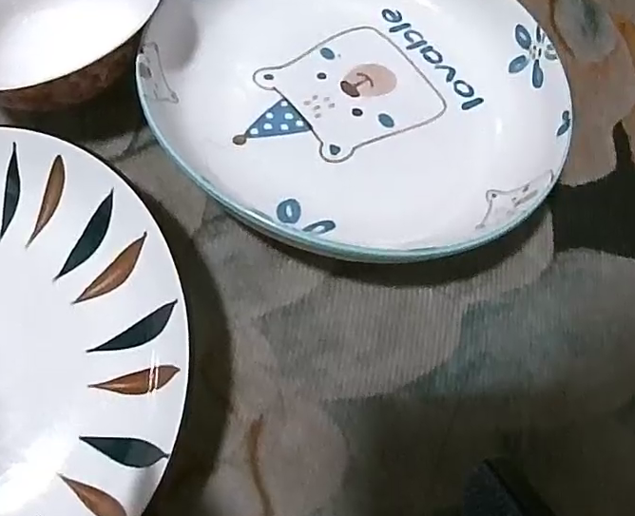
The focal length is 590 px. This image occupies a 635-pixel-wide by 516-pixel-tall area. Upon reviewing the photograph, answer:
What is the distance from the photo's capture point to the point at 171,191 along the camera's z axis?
23.5cm

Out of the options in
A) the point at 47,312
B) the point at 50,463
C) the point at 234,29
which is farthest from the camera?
the point at 234,29

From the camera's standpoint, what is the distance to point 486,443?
0.20 meters

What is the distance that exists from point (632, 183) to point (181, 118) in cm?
21.6

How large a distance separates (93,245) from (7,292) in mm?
42

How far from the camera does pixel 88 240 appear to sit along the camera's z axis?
0.21m

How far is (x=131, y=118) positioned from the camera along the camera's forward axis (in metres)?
0.25

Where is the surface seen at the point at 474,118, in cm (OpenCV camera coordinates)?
(7.3, -6.3, 25.5)

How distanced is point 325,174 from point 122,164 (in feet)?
0.28

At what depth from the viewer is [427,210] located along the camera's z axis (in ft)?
0.77

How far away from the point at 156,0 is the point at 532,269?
0.19m

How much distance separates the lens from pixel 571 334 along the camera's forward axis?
223 mm

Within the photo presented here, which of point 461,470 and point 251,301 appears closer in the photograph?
point 461,470

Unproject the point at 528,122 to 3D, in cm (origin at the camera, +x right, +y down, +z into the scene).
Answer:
(9.5, -6.0, 24.3)

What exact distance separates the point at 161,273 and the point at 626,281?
0.20 m

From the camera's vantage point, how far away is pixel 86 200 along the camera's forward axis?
213 millimetres

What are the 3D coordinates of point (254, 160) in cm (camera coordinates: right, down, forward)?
(-2.5, -4.0, 23.5)

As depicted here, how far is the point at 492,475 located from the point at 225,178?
16.0 cm

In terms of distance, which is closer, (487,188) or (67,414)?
(67,414)

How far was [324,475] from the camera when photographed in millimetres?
193

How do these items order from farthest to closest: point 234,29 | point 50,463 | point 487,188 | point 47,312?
point 234,29, point 487,188, point 47,312, point 50,463

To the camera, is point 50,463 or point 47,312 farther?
point 47,312

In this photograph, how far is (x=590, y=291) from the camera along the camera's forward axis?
23.2 centimetres
